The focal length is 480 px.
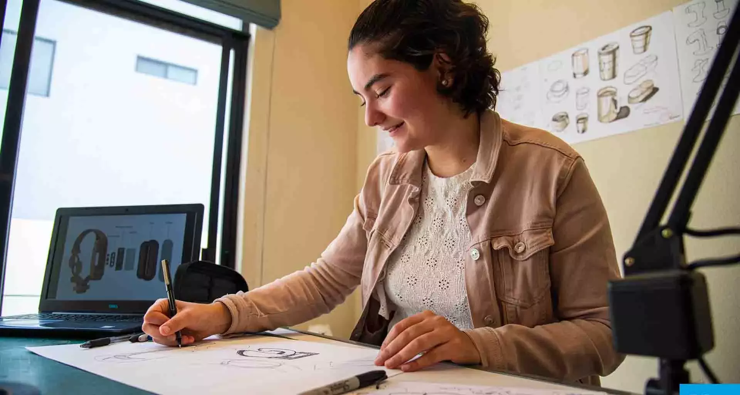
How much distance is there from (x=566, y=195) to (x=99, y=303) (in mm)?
1171

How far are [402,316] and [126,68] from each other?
59.3 inches

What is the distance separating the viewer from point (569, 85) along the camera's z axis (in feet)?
4.56

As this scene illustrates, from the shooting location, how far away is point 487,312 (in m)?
0.83

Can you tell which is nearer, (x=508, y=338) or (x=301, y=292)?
(x=508, y=338)

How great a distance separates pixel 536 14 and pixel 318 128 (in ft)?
3.33

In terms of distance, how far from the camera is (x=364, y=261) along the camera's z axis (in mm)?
1038

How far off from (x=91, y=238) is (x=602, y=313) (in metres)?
1.28

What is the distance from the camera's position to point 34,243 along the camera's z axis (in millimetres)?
1588

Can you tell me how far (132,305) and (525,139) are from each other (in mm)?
1048

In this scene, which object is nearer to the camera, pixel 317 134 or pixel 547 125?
pixel 547 125

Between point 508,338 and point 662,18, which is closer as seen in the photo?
point 508,338

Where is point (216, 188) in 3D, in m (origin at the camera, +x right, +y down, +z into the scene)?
(-0.62, -0.04, 1.95)

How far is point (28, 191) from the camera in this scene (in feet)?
5.25

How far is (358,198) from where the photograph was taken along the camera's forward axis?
42.6 inches

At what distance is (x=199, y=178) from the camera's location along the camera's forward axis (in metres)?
1.96

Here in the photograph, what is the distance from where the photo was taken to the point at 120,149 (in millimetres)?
1791

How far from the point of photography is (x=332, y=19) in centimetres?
224

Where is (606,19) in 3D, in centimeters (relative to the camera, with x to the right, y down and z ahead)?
(66, -49, 133)

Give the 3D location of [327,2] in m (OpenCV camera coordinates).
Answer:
(-0.20, -0.91, 2.22)

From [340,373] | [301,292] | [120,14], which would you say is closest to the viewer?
[340,373]

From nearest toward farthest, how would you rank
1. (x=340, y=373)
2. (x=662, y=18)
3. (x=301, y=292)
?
(x=340, y=373) → (x=301, y=292) → (x=662, y=18)

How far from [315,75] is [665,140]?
1.44 meters
